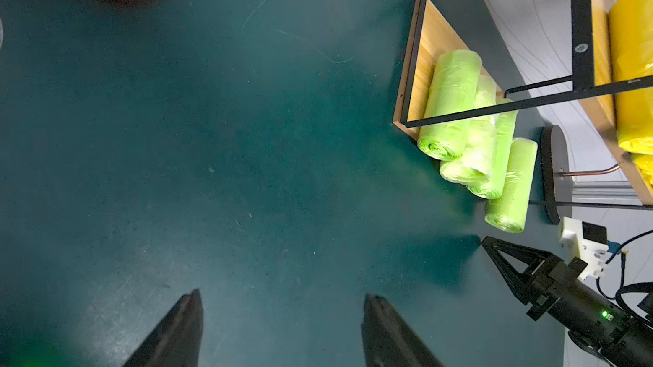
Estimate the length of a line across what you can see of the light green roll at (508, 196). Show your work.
Real span ≈ 13.9 cm
Edge pixels: (502, 229), (520, 138)
Span in the image = √((520 − 502)² + (229 − 138)²) = 93 px
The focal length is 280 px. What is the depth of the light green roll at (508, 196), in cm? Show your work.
Depth = focal length × real span / span in the image = 280 × 13.9 / 93 = 41.8 cm
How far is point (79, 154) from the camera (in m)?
0.180
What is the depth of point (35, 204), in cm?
16.7
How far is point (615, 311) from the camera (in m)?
0.334
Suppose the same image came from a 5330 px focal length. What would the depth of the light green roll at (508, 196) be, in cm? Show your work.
Depth = focal length × real span / span in the image = 5330 × 13.9 / 93 = 796.6 cm
